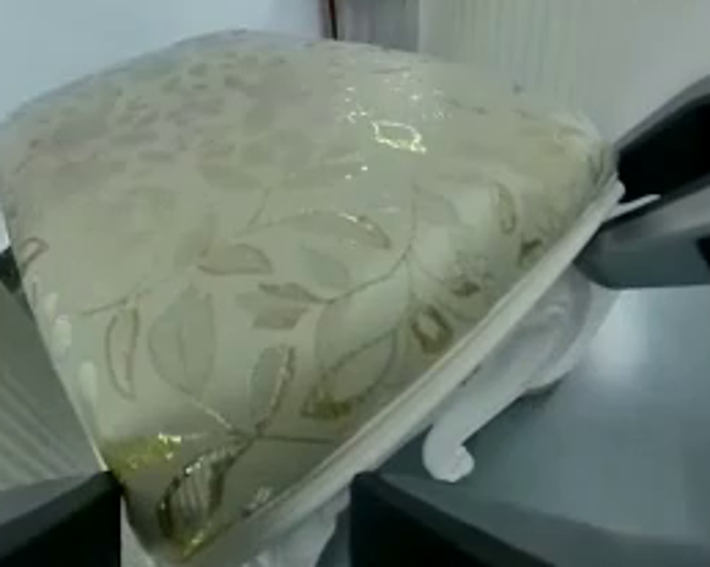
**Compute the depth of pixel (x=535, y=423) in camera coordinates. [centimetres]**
About 51.5 cm

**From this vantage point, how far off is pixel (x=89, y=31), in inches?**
About 26.4 in

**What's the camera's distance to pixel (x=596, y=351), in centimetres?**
About 59.1 cm

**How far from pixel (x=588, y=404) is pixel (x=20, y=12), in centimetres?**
About 112.5 cm

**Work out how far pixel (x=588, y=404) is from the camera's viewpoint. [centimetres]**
About 53.2 cm

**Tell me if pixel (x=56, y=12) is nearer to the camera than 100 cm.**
Yes

